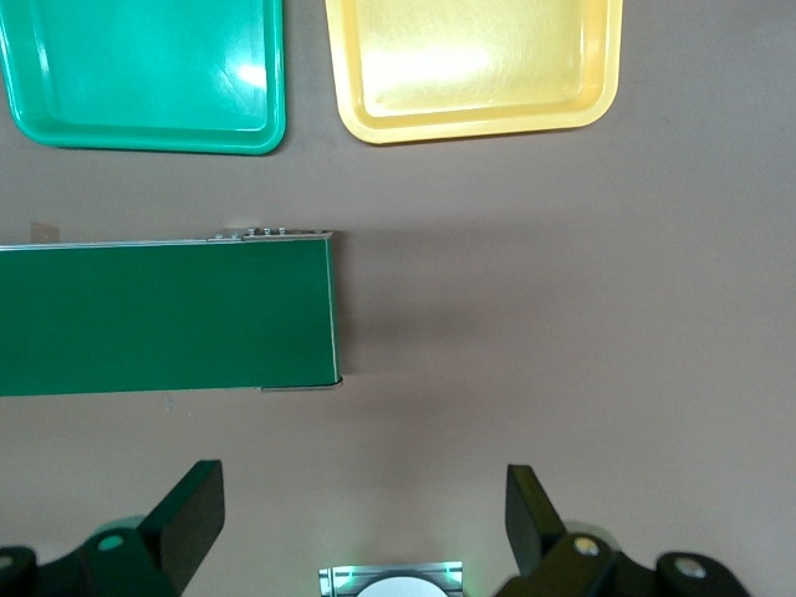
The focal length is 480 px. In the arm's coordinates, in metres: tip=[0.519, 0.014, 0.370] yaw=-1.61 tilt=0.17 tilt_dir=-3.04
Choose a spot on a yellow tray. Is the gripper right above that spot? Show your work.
Yellow tray: pixel (427, 69)
Spot straight below the gripper: (378, 260)
Error right in the image ≈ 0.052 m
Error up in the image ≈ 0.189 m
Image right, in the arm's axes = (cos(yaw), sin(yaw)) = (cos(-1.61), sin(-1.61)) = (-0.039, -0.999)
Image up, in the arm's axes = (-sin(yaw), cos(yaw)) = (0.999, -0.039)
Move = error right · image right + error up · image up = 0.052 · (-0.039, -0.999) + 0.189 · (0.999, -0.039) = (0.187, -0.059) m
Target = tip + move = (0.519, 0.014) + (0.187, -0.059) = (0.706, -0.045) m
Distance to move = √(0.187² + (-0.059)²) = 0.196 m
Lined up (within 0.02 m)? 0.196 ≥ 0.02, so no
